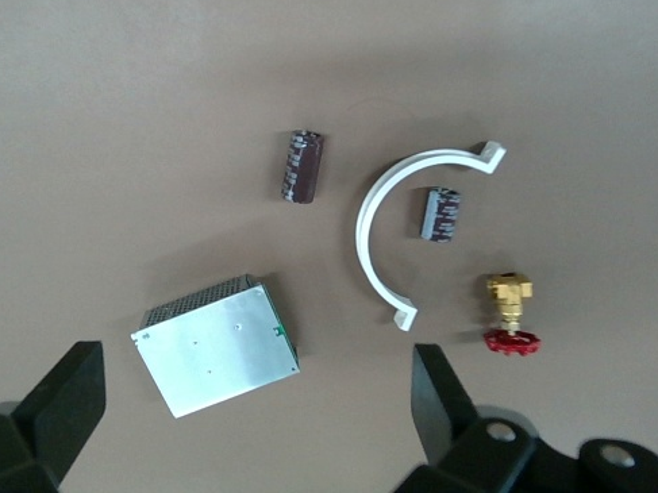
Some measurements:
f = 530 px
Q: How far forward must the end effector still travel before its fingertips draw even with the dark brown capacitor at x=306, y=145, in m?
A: approximately 0.304 m
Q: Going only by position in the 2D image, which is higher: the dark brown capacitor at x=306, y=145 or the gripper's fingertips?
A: the dark brown capacitor at x=306, y=145
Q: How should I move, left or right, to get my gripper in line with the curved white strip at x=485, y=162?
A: right
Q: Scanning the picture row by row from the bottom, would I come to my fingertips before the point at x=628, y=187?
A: yep
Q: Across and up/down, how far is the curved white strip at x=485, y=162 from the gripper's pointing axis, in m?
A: 0.188 m right, 0.045 m up
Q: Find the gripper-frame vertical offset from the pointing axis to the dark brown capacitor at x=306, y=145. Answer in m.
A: 0.062 m up
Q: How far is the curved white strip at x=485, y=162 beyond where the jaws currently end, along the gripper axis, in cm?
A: approximately 31.8 cm
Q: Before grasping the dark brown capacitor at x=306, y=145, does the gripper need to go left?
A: nope
